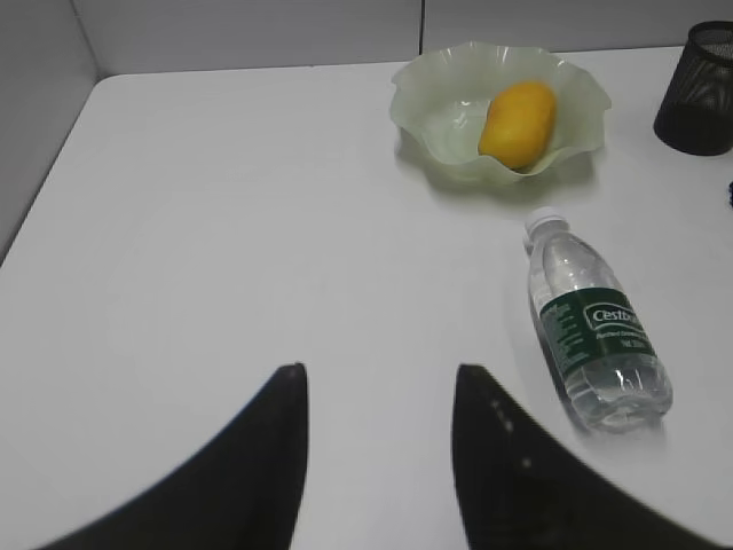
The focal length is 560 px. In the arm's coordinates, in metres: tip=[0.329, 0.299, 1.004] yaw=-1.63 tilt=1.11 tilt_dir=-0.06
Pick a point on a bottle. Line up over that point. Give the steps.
Bottle: pixel (609, 367)
Spot straight below the gripper: below the image
Gap right in the image ≈ 0.145 m
Gap up in the image ≈ 0.127 m
Image right, in the arm's axes = (cos(yaw), sin(yaw)) = (cos(-1.63), sin(-1.63)) = (-0.059, -0.998)
Image up, in the arm's axes = (-sin(yaw), cos(yaw)) = (0.998, -0.059)
Move = gap right · image right + gap up · image up = 0.145 · (-0.059, -0.998) + 0.127 · (0.998, -0.059) = (0.118, -0.152) m
New position = tip + move = (0.329, 0.299) + (0.118, -0.152) = (0.447, 0.147) m
Distance to move = √(0.118² + (-0.152)²) = 0.192 m
Already lined up (within 0.02 m)? 0.192 ≥ 0.02, so no
